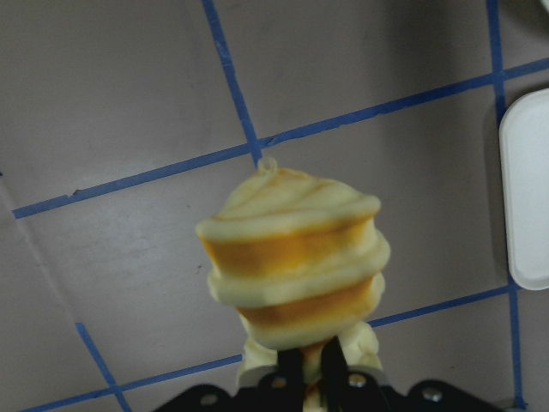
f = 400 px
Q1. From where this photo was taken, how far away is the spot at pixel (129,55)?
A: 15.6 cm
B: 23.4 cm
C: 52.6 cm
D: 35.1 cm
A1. D

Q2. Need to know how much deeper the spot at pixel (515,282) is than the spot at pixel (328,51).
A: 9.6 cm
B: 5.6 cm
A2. A

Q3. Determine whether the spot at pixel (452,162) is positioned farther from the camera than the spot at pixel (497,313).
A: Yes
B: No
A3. B

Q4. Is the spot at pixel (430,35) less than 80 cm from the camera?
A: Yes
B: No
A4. A

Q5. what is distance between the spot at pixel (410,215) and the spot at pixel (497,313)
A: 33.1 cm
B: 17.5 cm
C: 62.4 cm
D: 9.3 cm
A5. B

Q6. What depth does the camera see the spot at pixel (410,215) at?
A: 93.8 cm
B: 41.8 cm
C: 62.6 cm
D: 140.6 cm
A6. B

